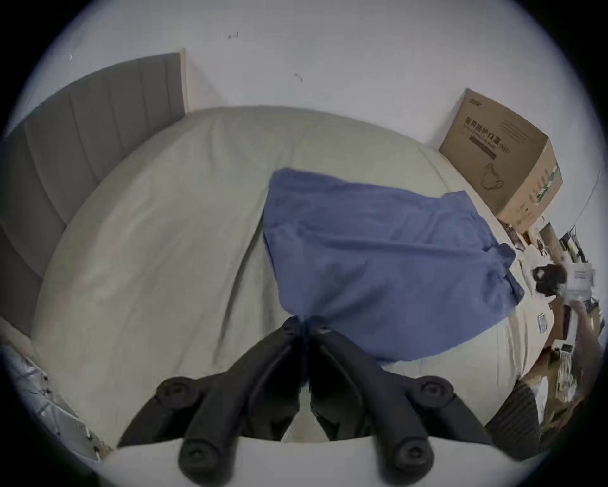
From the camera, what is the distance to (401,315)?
0.175 meters

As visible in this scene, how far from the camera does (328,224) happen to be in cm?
26.5

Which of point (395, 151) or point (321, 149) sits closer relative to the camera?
point (321, 149)

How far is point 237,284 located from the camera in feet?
0.631

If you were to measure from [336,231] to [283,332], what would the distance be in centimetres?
19.1

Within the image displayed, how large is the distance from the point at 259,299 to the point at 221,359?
7.7cm

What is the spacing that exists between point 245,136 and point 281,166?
0.684 ft

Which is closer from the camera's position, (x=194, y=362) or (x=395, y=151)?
(x=194, y=362)

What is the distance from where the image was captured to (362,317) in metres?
0.174

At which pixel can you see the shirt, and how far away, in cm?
(377, 256), 23.7 cm

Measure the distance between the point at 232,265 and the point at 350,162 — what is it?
368 millimetres

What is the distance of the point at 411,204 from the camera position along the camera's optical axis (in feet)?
1.088

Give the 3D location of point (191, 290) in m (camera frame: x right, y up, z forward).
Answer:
(-0.129, -0.053, 0.177)

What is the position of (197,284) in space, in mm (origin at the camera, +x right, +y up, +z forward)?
(-124, -46, 183)

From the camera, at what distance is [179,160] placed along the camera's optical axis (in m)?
0.335

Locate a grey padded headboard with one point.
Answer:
(66,149)

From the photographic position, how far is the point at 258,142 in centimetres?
41.5

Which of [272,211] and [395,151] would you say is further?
[395,151]

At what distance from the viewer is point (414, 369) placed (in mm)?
144
